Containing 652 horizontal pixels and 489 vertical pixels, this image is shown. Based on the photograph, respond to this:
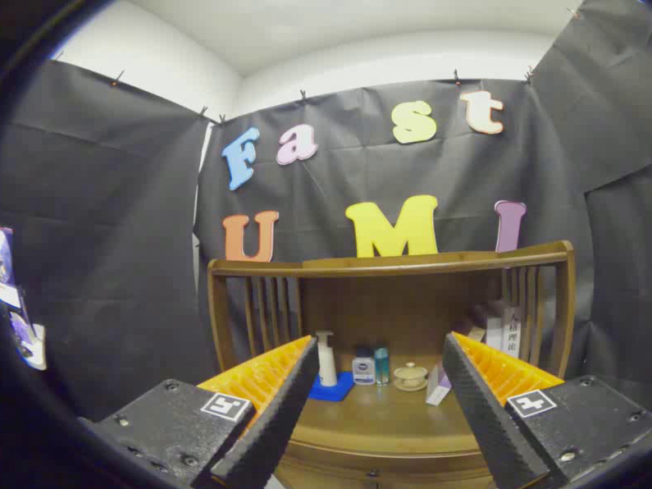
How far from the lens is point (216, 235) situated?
1213 mm

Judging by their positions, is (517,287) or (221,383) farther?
(517,287)

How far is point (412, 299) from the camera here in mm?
600

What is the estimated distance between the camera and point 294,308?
0.687 meters

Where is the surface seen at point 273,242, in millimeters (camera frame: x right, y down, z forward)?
(-220, -8, 1089)

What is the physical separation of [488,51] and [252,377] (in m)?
2.071

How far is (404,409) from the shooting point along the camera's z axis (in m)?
0.448

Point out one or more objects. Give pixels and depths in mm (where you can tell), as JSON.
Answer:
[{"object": "flat blue mat", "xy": [335, 390], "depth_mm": 549}, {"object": "dark cap", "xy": [362, 353], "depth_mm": 602}, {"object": "brown wooden cabinet", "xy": [382, 459]}, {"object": "slatted wooden rail", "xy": [391, 263], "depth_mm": 299}, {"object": "saucer", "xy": [412, 389], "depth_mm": 506}]

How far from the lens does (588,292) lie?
0.549 metres

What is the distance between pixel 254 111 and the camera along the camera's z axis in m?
1.326

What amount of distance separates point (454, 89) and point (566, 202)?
764 millimetres

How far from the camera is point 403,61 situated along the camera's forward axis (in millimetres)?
1270

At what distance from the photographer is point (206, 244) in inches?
47.94

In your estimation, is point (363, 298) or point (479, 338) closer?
point (479, 338)

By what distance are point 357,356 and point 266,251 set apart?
0.651 metres

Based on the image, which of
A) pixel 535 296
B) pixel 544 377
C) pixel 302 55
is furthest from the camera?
pixel 302 55

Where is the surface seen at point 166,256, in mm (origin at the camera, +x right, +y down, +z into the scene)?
(-751, 71, 1061)

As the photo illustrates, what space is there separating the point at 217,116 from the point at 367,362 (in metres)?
1.765
